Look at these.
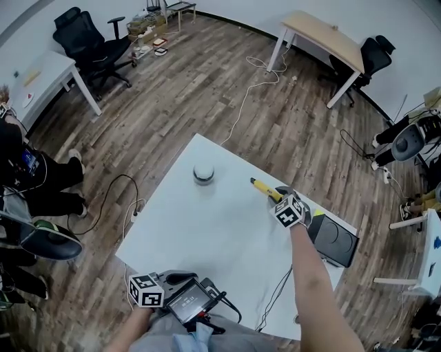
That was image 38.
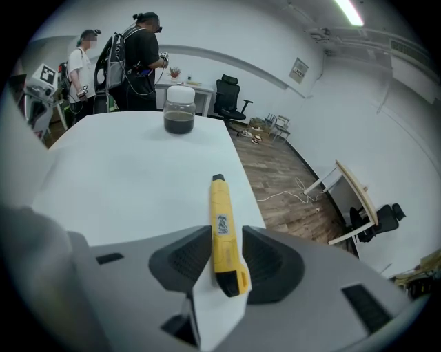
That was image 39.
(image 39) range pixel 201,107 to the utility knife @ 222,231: 2.67 m
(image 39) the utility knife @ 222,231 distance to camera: 0.11 m
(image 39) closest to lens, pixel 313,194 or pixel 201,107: Pixel 313,194
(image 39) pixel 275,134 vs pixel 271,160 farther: Pixel 275,134
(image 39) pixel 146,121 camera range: 0.25 m
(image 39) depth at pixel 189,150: 0.22 m
